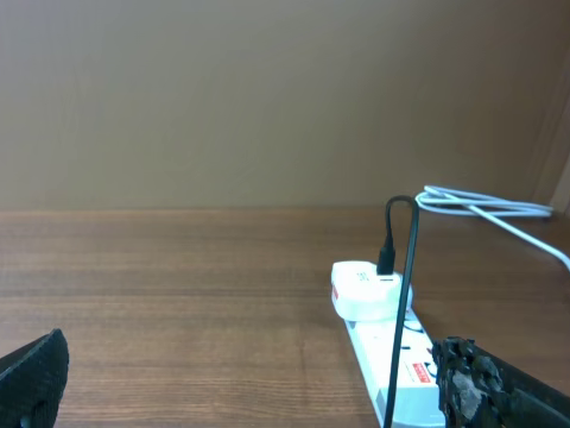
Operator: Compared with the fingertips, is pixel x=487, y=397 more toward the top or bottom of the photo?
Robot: Bottom
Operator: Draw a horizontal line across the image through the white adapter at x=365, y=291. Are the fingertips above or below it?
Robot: Below
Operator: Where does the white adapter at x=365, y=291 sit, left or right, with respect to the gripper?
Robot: right
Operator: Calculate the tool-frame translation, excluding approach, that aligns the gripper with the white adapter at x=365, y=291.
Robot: Right 9.8 centimetres, then down 13.6 centimetres
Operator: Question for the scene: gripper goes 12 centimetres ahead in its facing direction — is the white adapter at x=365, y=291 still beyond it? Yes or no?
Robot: Yes
